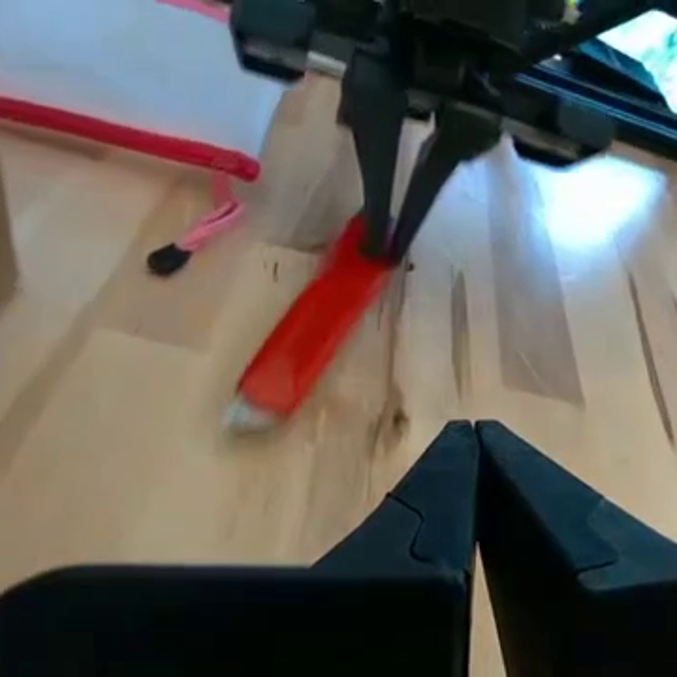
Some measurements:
- Which way, and how far, should the hand shift sideways to be centered on the bright red cutter?
a. right: 48 millimetres
b. left: 48 millimetres
- b
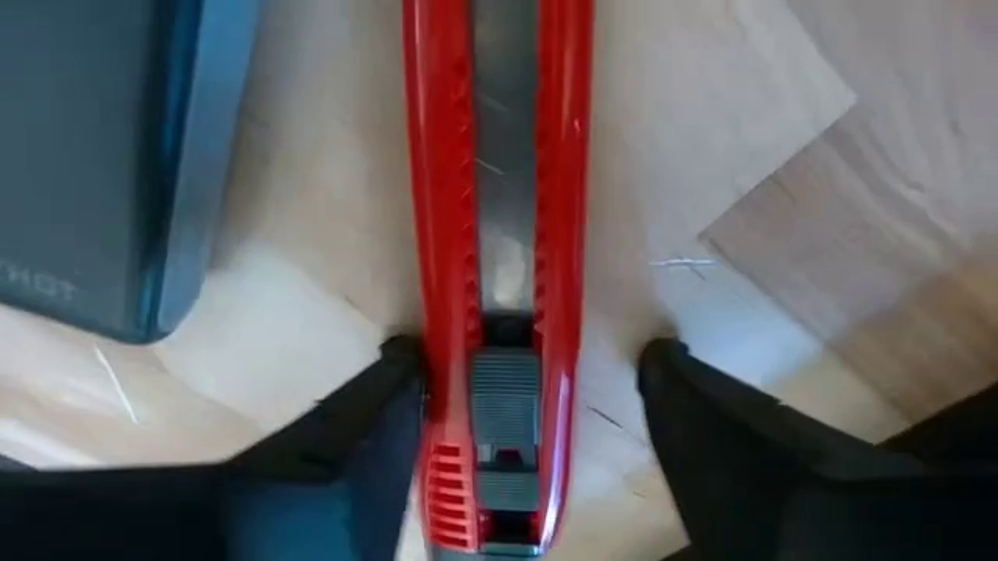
- Which way, and how far, should the hand shift sideways to be centered on the red utility knife near (499, 234)? Roughly is fine.
- Left: 11 millimetres.
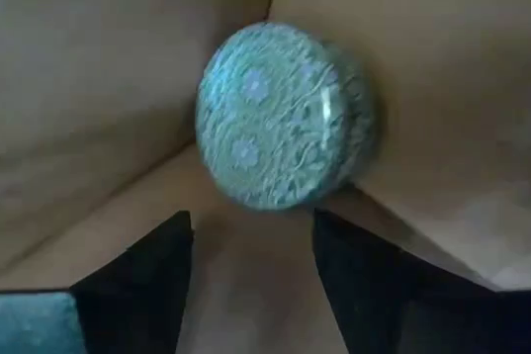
- Which way, and how far, should the hand shift sideways to be centered on the round patterned tin near (282, 117)? Roughly is fine.
- Right: 8 millimetres.
